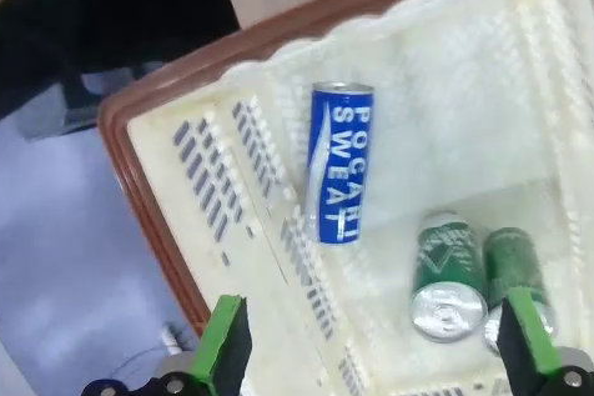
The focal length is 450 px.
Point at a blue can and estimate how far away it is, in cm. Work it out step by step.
Pixel: (340, 124)
Edges: (308, 160), (367, 165)
Size in the image = √((367 - 308)² + (165 - 160)²) = 59 px
Actual size ≈ 4.7 cm
Distance = focal length · actual size / size in the image = 450 · 4.7 / 59 = 35.8 cm
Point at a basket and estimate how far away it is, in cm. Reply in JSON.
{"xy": [493, 49], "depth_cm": 34.6}
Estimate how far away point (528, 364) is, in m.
0.101
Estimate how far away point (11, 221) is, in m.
1.684
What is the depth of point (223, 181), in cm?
30.6
